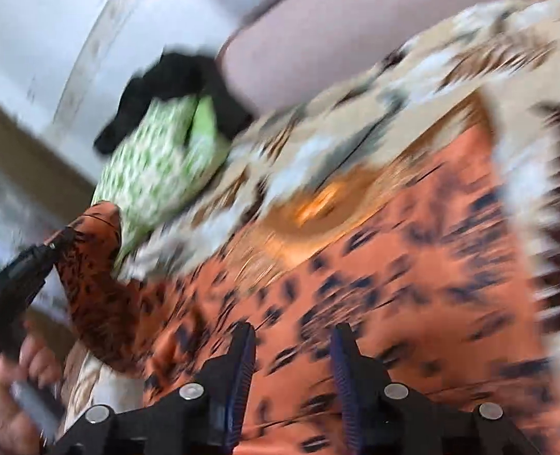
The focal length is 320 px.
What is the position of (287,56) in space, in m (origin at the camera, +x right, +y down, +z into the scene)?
(0.010, -0.295, 0.494)

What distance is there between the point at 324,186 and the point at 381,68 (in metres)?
0.239

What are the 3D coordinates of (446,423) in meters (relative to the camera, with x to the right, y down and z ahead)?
(0.040, 0.047, 0.059)

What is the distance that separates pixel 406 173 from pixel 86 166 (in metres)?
1.350

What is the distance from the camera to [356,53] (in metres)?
0.442

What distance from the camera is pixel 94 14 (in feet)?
2.317

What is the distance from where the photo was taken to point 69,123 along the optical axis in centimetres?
108.6

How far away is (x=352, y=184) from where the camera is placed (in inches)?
12.25

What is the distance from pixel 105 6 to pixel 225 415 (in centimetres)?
108.5

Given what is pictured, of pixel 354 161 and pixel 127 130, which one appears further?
pixel 127 130

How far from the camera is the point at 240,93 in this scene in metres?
0.564

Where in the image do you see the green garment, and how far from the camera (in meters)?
(160, 155), 0.557 meters

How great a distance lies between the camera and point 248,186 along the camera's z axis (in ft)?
1.658

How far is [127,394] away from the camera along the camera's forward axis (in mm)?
375

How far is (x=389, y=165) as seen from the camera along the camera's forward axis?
0.299 meters

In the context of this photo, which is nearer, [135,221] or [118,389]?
[118,389]

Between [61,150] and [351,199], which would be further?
[61,150]

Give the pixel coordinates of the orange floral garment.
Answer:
(387, 296)

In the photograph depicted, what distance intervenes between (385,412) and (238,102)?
0.584 meters
